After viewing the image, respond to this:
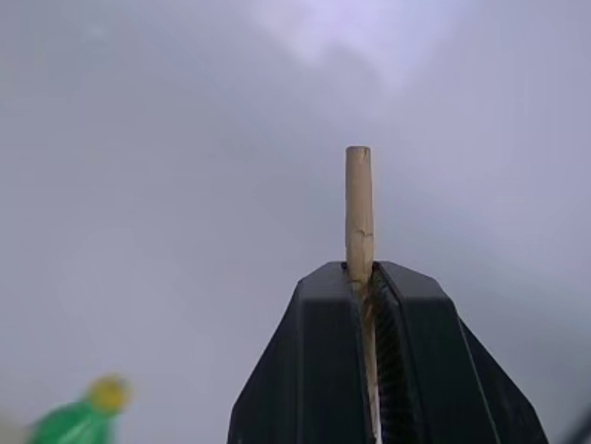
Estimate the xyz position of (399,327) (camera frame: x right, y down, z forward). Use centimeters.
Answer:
(1.3, 1.3, 7.4)

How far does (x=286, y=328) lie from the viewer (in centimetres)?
7.4

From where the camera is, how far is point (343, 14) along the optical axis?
57.3 cm

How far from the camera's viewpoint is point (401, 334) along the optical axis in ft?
0.241

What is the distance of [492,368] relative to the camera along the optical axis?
2.71 inches

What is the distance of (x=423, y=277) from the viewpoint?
0.086 m

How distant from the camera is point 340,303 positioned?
0.256ft

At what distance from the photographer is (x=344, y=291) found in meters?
0.083

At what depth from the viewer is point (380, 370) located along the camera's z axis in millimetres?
84

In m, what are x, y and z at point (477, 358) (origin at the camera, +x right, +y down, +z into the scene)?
(0.022, 0.016, 0.070)

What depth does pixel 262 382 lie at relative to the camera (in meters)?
0.069

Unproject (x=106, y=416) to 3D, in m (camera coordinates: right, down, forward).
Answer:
(-0.154, 0.159, 0.477)
